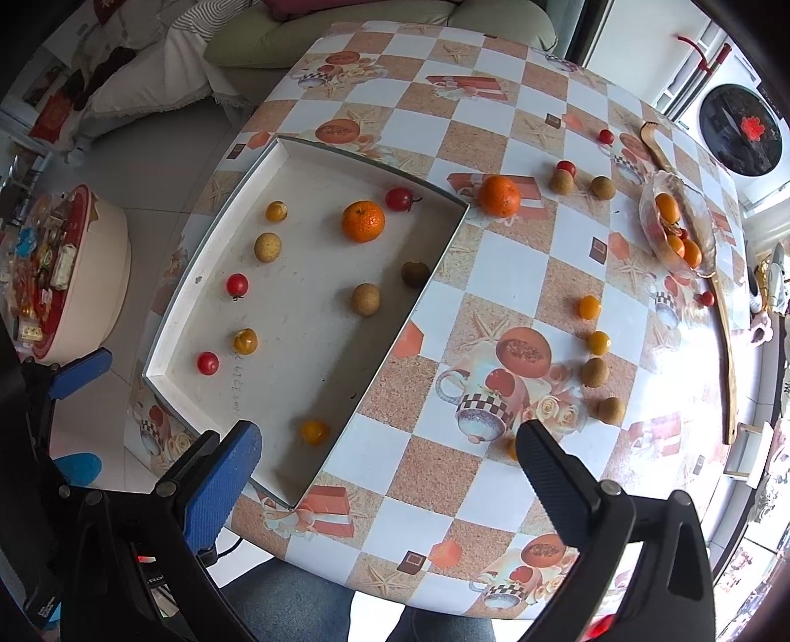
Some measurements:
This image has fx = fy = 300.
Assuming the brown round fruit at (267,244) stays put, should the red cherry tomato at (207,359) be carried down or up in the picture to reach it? up
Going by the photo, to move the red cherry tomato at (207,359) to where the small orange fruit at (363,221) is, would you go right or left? right
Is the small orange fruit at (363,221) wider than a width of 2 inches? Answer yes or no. no
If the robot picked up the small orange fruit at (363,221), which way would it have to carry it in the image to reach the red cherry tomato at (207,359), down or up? down
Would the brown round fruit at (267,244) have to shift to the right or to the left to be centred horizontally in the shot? right
